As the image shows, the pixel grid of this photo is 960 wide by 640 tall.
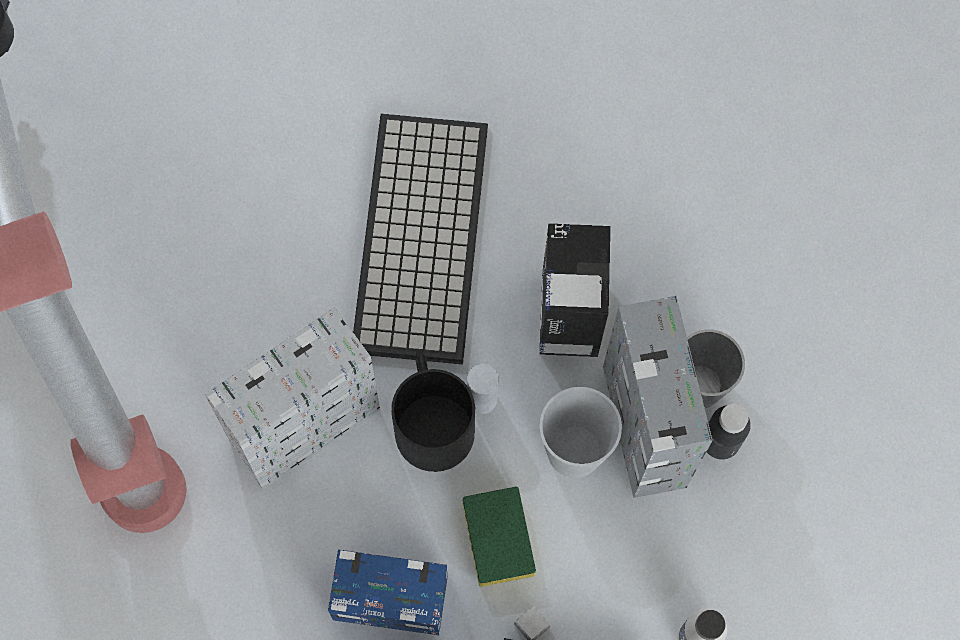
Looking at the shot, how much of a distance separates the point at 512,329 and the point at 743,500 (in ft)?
1.08

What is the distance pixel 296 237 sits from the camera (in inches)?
82.27

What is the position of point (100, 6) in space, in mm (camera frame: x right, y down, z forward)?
(-469, -387, 2181)

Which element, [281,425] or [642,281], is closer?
[281,425]

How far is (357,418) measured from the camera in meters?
1.99

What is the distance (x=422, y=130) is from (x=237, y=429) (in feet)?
1.63

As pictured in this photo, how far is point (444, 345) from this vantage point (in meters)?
2.03

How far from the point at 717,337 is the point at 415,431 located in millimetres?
358

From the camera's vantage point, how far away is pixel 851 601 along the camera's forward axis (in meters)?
1.96

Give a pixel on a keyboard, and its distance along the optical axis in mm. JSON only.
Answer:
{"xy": [420, 238], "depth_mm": 2076}

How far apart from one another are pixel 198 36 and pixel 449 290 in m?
0.46

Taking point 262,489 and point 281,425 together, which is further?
point 262,489

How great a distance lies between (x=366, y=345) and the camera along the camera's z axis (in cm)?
203.4

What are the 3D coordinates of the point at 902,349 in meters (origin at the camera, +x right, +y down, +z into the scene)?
(0.491, 0.034, 2.053)

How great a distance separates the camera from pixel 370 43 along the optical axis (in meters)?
2.17

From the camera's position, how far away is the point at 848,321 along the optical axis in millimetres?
2063

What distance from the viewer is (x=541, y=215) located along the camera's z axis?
2.10 metres

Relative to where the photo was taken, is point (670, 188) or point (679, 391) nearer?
point (679, 391)

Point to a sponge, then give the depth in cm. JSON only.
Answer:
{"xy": [498, 536], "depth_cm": 195.2}
